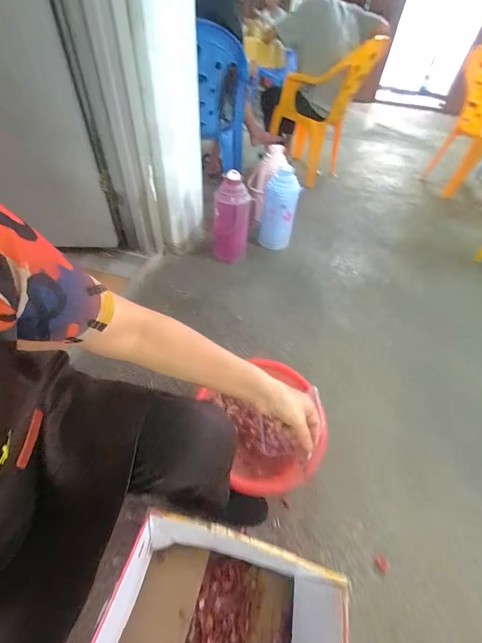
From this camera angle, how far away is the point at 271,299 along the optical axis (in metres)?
1.160

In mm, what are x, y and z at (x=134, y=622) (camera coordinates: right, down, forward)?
(-217, 613, 558)

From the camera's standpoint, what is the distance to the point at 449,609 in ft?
1.862

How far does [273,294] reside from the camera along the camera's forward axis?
1.178 metres

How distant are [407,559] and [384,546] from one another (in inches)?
1.96

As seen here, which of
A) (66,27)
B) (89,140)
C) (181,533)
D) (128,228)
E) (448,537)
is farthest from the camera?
(128,228)

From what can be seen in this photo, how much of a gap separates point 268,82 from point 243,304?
6.674 feet

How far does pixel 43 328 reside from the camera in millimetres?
265

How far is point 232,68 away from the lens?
3.796 feet

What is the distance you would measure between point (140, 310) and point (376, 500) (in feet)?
2.501

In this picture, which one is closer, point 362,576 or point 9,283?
point 9,283

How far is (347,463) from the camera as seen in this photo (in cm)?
76.1

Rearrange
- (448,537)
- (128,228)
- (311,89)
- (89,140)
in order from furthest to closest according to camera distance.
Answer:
1. (311,89)
2. (128,228)
3. (89,140)
4. (448,537)

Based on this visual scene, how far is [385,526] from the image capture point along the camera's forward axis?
67.4 centimetres

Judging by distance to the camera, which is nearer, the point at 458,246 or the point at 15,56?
the point at 15,56

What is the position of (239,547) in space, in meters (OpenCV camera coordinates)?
(-0.004, 0.461, 0.560)

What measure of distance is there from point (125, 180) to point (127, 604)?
3.907 feet

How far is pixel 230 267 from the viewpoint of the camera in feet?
4.137

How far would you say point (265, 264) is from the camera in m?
1.299

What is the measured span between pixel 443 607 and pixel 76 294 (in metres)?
0.903

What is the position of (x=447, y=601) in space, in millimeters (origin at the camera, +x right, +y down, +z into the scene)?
(435, 589, 577)

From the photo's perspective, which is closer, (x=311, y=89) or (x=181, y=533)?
(x=181, y=533)

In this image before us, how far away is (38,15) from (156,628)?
148.6cm
